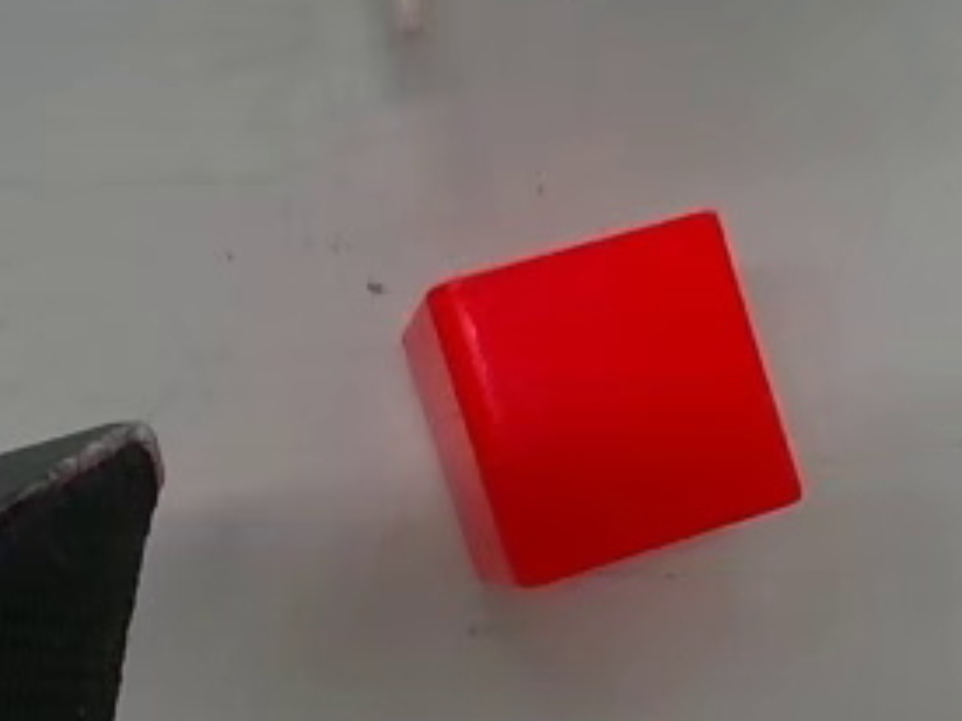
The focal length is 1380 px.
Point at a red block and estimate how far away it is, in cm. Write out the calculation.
Pixel: (589, 376)
Endpoints: (553, 253), (644, 550)
Apparent size = √((644 - 553)² + (550 - 253)²) = 311 px
Physical size ≈ 2.8 cm
Distance from the camera = focal length × physical size / apparent size = 1380 × 2.8 / 311 = 12.4 cm
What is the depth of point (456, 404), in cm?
12.2
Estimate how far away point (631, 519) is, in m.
0.121
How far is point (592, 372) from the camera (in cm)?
12.2
